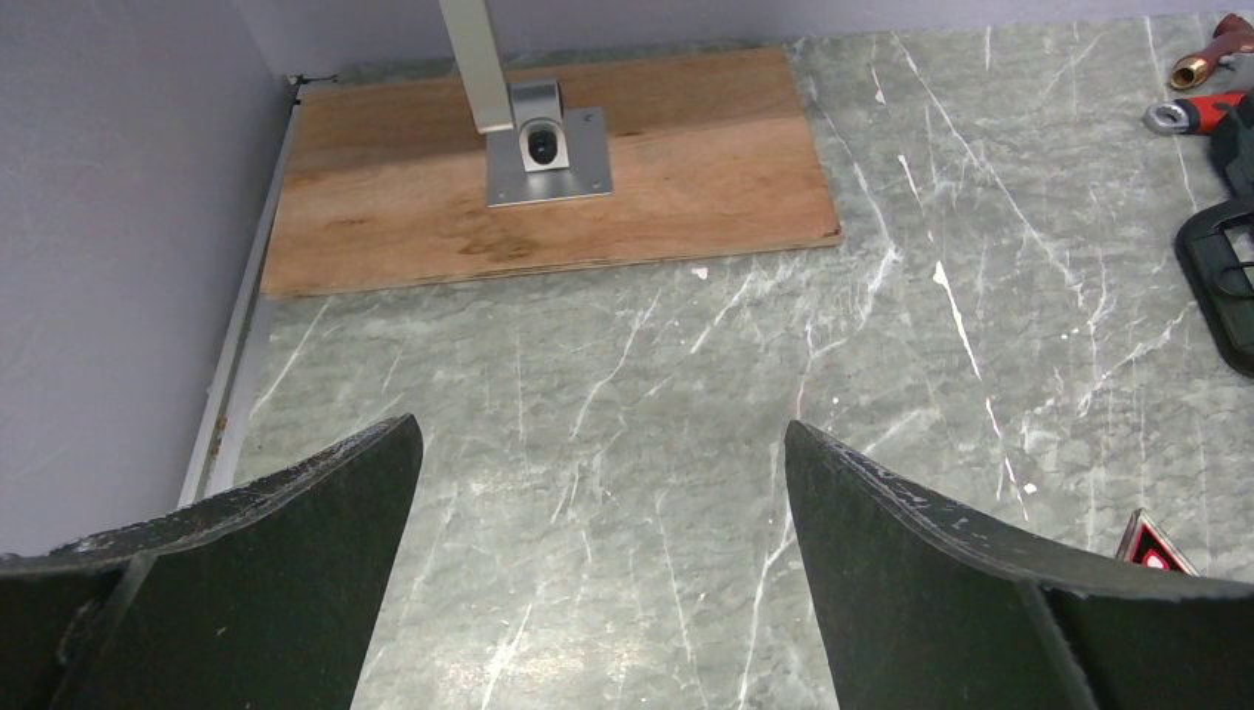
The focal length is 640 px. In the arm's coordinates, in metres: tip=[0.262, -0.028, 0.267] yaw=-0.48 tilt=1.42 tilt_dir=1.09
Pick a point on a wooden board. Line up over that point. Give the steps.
Wooden board: at (385, 221)
Going straight down, the gripper lands at: (625, 613)
Gap right in the picture ≈ -0.191 m
Gap up in the picture ≈ 0.287 m
Picture right, in the arm's axes = (cos(yaw), sin(yaw)) = (cos(-0.48), sin(-0.48)) = (0.887, -0.462)
Picture up, in the arm's axes = (-sin(yaw), cos(yaw)) = (0.462, 0.887)
Move = gap right × picture right + gap up × picture up = -0.191 × (0.887, -0.462) + 0.287 × (0.462, 0.887) = (-0.037, 0.343) m
Target = tip + move = (0.262, -0.028) + (-0.037, 0.343) = (0.225, 0.315) m
Distance to move = √((-0.037)² + 0.343²) = 0.345 m
Lined up before the move (within 0.02 m)? 0.345 ≥ 0.02, so no
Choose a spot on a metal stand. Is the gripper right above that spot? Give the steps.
Metal stand: at (546, 139)
Going straight down, the gripper lands at: (625, 613)
Gap right in the picture ≈ -0.061 m
Gap up in the picture ≈ 0.325 m
Picture right, in the arm's axes = (cos(yaw), sin(yaw)) = (cos(-0.48), sin(-0.48)) = (0.887, -0.462)
Picture up, in the arm's axes = (-sin(yaw), cos(yaw)) = (0.462, 0.887)
Move = gap right × picture right + gap up × picture up = -0.061 × (0.887, -0.462) + 0.325 × (0.462, 0.887) = (0.096, 0.316) m
Target = tip + move = (0.262, -0.028) + (0.096, 0.316) = (0.358, 0.288) m
Distance to move = √(0.096² + 0.316²) = 0.330 m
Lined up (within 0.02 m)? 0.330 ≥ 0.02, so no
